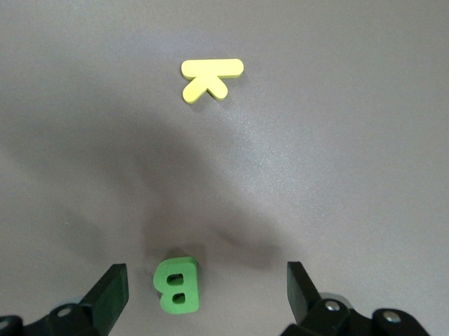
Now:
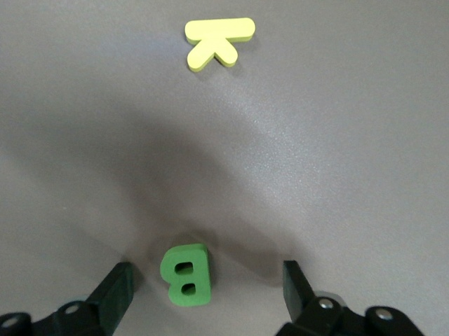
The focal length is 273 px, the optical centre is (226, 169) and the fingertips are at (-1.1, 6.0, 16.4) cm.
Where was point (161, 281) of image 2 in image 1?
[153, 290]
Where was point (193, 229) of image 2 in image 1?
[184, 243]
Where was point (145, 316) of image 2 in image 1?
[138, 322]
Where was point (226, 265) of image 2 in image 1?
[214, 274]
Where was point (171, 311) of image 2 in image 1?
[162, 318]
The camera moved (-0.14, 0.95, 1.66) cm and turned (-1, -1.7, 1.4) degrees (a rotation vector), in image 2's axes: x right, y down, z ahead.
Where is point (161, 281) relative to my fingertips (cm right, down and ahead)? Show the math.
In image 1: (153, 290)
Lens distortion: small
Corrected for the turn = (153, 290) rotated by (1, 1.7, -1.4) degrees = (165, 285)
Shift in x = 165 - 161 = 4 px, too small to triangulate
Depth by eye ≈ 14.6 cm
Right of the camera = (x - centre x) · depth / focal length = (161 - 226) · 14.6 / 273 = -3.5 cm
Down from the camera = (y - centre y) · depth / focal length = (281 - 169) · 14.6 / 273 = 6.0 cm
From the fingertips = (right, down, depth) - fingertips = (-3.5, 6.0, 14.6) - (-1.1, 6.0, 16.4) = (-2.4, 0.0, -1.8) cm
Between the fingers? maybe
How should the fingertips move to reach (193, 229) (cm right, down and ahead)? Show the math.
In image 1: (184, 243)
Lens distortion: small
Corrected for the turn = (184, 243) rotated by (1, 1.7, -1.4) degrees = (194, 239)
Shift in y = 239 - 229 = 10 px
Pixels from centre = 239 - 169 = 70 px
Depth = (focal length · move down - pixels from centre · move ahead) / shift = (273 · 0.95 - 70 · 1.66) / 10 = (259.35 - 116.2) / 10 = 143.15 / 10 = 14.3 cm
Right of the camera = (x - centre x) · depth / focal length = (193 - 226) · 14.3 / 273 = -1.7 cm
Down from the camera = (y - centre y) · depth / focal length = (229 - 169) · 14.3 / 273 = 3.1 cm
From the fingertips = (right, down, depth) - fingertips = (-1.7, 3.1, 14.3) - (-1.1, 6.0, 16.4) = (-0.6, -2.9, -2.1) cm
Between the fingers? no
